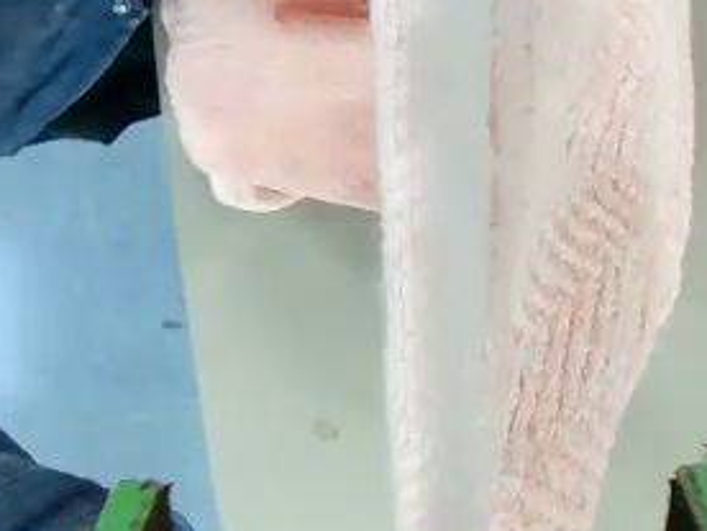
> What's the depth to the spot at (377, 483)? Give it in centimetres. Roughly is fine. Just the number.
63
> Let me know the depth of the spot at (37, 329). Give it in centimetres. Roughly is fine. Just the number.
202
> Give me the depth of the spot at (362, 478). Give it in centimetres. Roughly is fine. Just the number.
64
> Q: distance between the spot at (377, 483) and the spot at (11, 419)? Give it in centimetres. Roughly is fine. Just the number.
178
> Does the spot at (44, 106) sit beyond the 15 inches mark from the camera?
Yes.
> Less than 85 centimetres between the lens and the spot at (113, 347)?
No.
